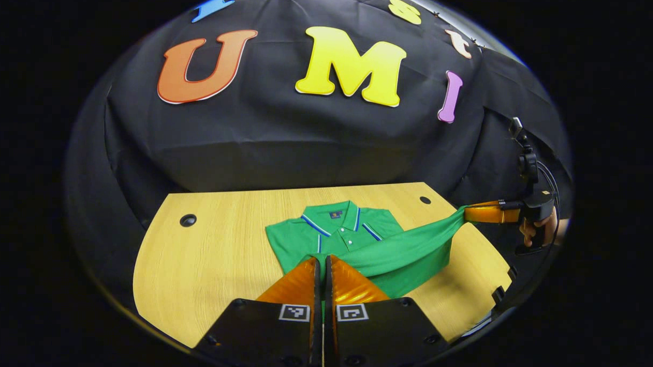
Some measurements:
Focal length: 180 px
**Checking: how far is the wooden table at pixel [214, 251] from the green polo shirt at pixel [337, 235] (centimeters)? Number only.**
29.4

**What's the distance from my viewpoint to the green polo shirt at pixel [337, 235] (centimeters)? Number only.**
39.6

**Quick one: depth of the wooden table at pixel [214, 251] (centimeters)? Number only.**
28.8

